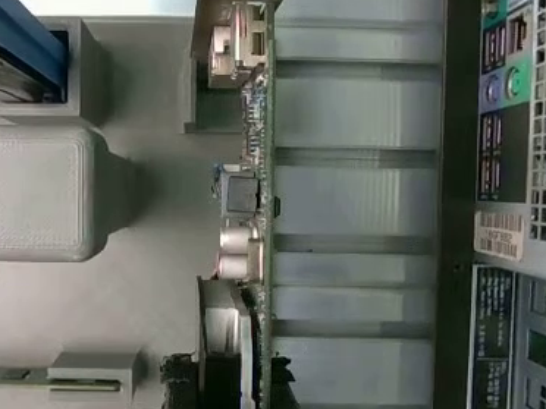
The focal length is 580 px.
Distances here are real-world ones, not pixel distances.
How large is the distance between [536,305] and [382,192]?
0.077 metres

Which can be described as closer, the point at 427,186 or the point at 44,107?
the point at 44,107

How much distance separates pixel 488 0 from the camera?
0.814ft

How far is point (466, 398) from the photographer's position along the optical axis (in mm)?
263

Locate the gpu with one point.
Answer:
(241, 220)

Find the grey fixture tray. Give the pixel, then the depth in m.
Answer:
(150, 293), 0.256 m

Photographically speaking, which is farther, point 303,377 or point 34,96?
point 303,377

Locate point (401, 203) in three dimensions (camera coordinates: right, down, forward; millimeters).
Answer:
(57, -1, 272)

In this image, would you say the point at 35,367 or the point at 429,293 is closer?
the point at 35,367

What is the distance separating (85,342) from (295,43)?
165 mm

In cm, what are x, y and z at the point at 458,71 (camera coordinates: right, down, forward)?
(7.7, -5.6, 25.6)

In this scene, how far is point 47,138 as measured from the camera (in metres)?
0.114

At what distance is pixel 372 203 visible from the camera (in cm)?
27.1

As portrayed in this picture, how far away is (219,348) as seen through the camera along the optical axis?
0.435 ft

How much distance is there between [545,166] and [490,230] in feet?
0.139

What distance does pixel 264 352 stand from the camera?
12.8cm

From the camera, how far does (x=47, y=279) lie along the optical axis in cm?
25.0

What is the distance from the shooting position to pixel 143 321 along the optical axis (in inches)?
10.08

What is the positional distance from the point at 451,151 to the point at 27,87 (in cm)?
17.4
